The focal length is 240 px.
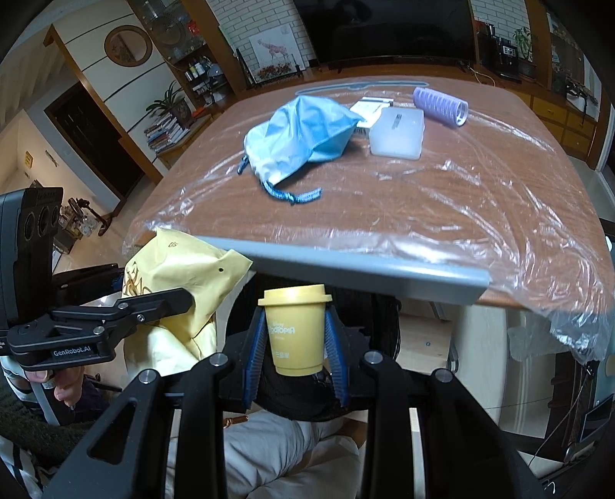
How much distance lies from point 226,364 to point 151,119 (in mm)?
2177

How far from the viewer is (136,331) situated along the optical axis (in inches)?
4.79

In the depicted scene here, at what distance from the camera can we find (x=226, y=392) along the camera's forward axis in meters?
0.065

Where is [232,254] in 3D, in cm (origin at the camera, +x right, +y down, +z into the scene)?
(-4.2, -0.3, 15.0)

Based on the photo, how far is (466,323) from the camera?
74.5cm

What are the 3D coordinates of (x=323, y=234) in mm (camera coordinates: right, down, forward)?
(21, -20, 192)

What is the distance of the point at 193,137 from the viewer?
1.569 m

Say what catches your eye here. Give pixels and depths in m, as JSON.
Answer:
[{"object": "white card", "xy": [369, 109], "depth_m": 0.253}, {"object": "translucent box", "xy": [398, 132], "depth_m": 0.199}, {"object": "small yellow lidded paper cup", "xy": [294, 330], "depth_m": 0.103}, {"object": "purple ribbed roller", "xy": [441, 106], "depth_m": 0.203}]

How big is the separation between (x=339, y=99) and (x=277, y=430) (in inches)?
24.11

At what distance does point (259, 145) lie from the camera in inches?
9.09

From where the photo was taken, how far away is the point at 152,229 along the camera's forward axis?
0.292 m

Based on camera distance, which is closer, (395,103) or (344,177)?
(344,177)

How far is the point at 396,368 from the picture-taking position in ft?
0.231

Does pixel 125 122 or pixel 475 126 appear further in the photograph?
pixel 125 122

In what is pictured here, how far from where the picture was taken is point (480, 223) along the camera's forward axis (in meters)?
0.146

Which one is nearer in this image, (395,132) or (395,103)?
(395,132)

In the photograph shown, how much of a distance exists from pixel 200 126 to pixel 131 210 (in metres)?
1.580

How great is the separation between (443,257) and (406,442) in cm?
13.8
